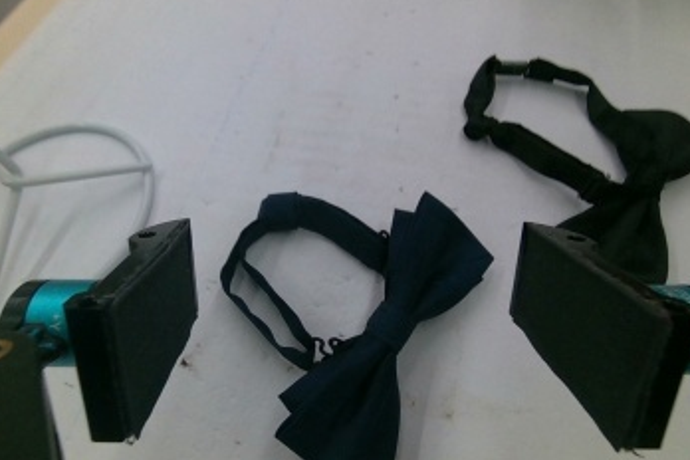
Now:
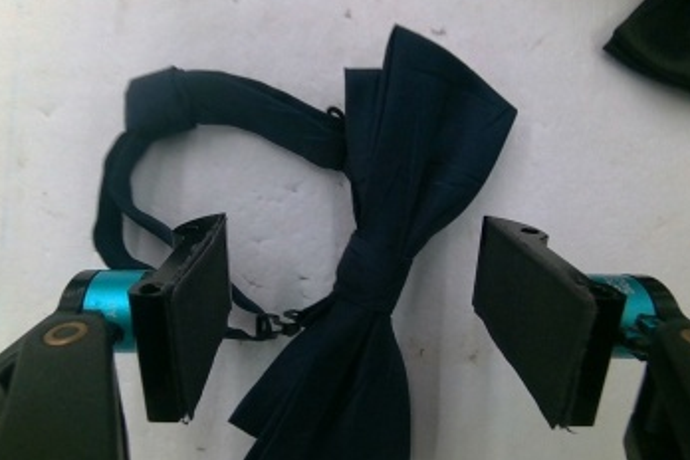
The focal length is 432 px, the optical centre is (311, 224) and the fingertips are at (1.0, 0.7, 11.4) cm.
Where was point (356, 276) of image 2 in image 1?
[379, 321]
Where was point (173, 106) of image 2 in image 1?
[291, 211]
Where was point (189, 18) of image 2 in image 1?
[307, 173]
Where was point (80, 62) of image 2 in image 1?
[236, 181]
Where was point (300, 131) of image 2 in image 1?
[360, 242]
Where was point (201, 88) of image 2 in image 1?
[309, 206]
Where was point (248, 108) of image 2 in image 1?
[333, 222]
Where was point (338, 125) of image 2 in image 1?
[384, 241]
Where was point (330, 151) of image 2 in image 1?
[376, 257]
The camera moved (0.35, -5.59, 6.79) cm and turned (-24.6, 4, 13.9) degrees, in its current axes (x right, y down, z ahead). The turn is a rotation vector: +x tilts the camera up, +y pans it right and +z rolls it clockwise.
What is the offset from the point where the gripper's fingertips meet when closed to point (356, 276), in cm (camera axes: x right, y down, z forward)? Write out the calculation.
In image 1: (379, 321)
Lens distortion: small
With the camera's turn undone = (379, 321) rotated by (24.6, -4, -13.9) degrees = (347, 119)
Disparity in y = 119 − 276 = -157 px
Pixels from centre = 119 − 224 = -105 px
Depth = (focal length × move down − pixels from centre × move ahead) / disparity = (432 × (-5.59) − (-105) × 6.79) / (-157) = (-2414.88 − (-712.95)) / (-157) = -1701.93 / (-157) = 10.8 cm
Right of the camera = (x − centre x) × depth / focal length = (356 − 311) × 10.8 / 432 = 1.1 cm
Down from the camera = (y − centre y) × depth / focal length = (276 − 224) × 10.8 / 432 = 1.3 cm
From the fingertips = (right, down, depth) − fingertips = (1.1, 1.3, 10.8) − (1.0, 0.7, 11.4) = (0.1, 0.6, -0.6) cm
If I closed now, would that point be between the fingertips? yes
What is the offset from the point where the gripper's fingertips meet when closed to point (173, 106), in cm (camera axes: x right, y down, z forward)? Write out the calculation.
In image 1: (291, 211)
Lens distortion: small
With the camera's turn undone = (291, 211) rotated by (24.6, -4, -13.9) degrees = (229, 22)
Disparity in y = 22 − 106 = -84 px
Pixels from centre = 22 − 224 = -202 px
Depth = (focal length × move down − pixels from centre × move ahead) / disparity = (432 × (-5.59) − (-202) × 6.79) / (-84) = (-2414.88 − (-1371.58)) / (-84) = -1043.3 / (-84) = 12.4 cm
Right of the camera = (x − centre x) × depth / focal length = (173 − 311) × 12.4 / 432 = -4.0 cm
Down from the camera = (y − centre y) × depth / focal length = (106 − 224) × 12.4 / 432 = -3.4 cm
From the fingertips = (right, down, depth) − fingertips = (-4.0, -3.4, 12.4) − (1.0, 0.7, 11.4) = (-5.0, -4.1, 1.0) cm
If I closed now, would that point be between the fingertips? no
